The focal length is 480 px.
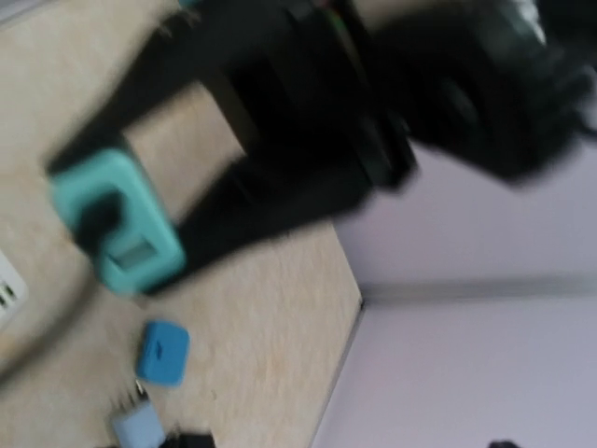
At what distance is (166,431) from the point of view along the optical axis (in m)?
0.48

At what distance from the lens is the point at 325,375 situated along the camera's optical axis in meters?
0.80

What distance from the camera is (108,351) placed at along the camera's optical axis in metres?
0.43

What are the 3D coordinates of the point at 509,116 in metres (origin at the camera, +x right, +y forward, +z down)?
(0.041, 0.085, -0.021)

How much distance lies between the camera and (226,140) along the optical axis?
620 mm

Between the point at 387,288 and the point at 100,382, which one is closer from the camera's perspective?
the point at 100,382

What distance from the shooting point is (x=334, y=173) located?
15.4 centimetres

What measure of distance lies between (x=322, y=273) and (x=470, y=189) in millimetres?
294

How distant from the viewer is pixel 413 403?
2.532 feet

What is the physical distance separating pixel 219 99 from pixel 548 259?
80.9cm

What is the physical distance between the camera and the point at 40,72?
1.271 feet

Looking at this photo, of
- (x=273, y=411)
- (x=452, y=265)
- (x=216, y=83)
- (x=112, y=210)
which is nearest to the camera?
(x=112, y=210)

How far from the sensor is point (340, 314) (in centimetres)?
87.4

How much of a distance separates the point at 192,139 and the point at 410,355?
1.873 ft

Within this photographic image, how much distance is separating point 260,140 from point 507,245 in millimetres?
761

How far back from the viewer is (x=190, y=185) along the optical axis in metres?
0.55

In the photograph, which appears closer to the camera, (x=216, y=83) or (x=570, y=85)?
(x=570, y=85)

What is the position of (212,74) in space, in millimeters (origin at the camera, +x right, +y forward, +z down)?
(-22, 124, -40)

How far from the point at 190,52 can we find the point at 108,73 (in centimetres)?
39.0

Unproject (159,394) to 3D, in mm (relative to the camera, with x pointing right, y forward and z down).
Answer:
(-143, 480, 181)

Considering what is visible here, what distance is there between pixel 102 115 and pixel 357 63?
3.09 inches

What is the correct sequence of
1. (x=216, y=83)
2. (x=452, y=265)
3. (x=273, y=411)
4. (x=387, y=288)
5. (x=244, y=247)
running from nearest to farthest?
(x=244, y=247) → (x=216, y=83) → (x=273, y=411) → (x=452, y=265) → (x=387, y=288)

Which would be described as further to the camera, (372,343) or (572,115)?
(372,343)
